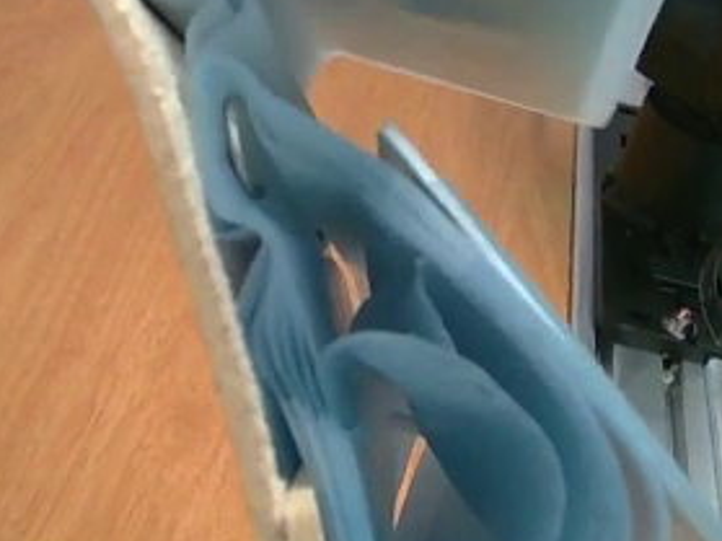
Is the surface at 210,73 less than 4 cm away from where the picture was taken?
No.
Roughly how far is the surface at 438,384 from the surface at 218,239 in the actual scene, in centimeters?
2.2 cm.
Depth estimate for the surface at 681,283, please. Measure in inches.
18.3 in.
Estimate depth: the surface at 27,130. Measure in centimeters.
48.9 cm.
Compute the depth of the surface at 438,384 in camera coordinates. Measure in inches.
3.1 in.
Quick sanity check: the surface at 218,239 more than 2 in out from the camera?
Yes.
